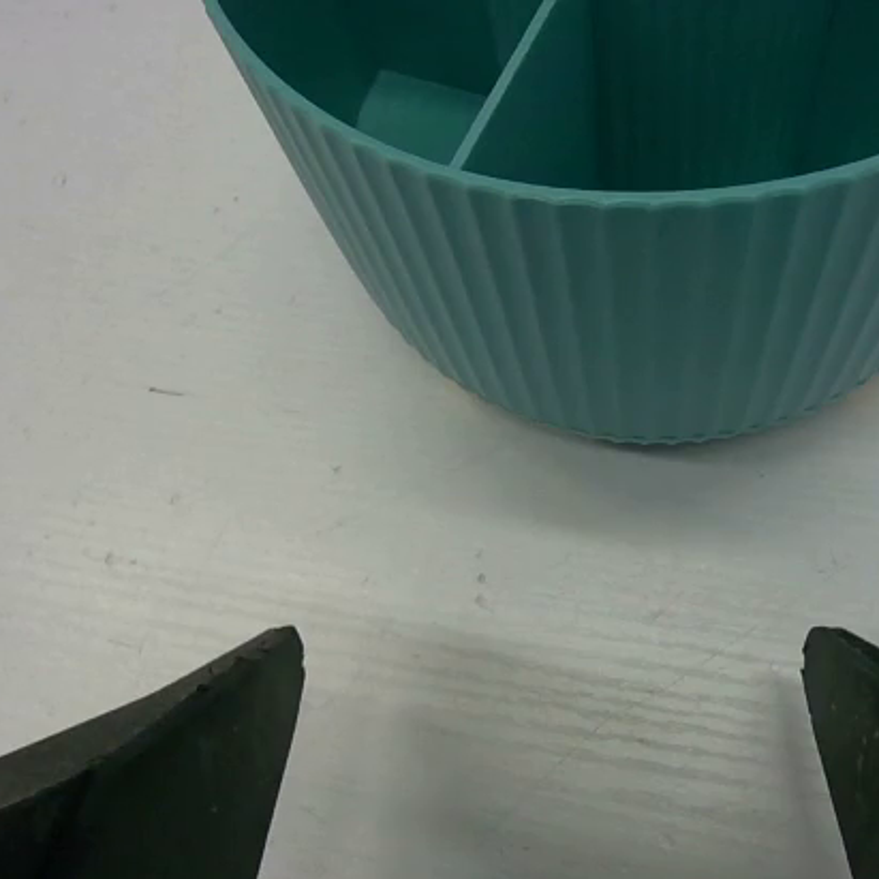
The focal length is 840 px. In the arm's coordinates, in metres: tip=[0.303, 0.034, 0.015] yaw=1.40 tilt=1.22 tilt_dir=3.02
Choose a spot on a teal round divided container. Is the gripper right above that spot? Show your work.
Teal round divided container: pixel (696, 236)
Spot straight below the gripper: (563, 680)
Gap right in the picture ≈ 0.027 m
Gap up in the picture ≈ 0.040 m
Picture right, in the arm's axes = (cos(yaw), sin(yaw)) = (cos(1.40), sin(1.40)) = (0.170, 0.985)
Picture up, in the arm's axes = (-sin(yaw), cos(yaw)) = (-0.985, 0.170)
Move = gap right · picture right + gap up · picture up = 0.027 · (0.170, 0.985) + 0.040 · (-0.985, 0.170) = (-0.035, 0.033) m
New position = tip + move = (0.303, 0.034) + (-0.035, 0.033) = (0.268, 0.067) m
Distance to move = √((-0.035)² + 0.033²) = 0.048 m
Lined up (within 0.02 m)? 0.048 ≥ 0.02, so no
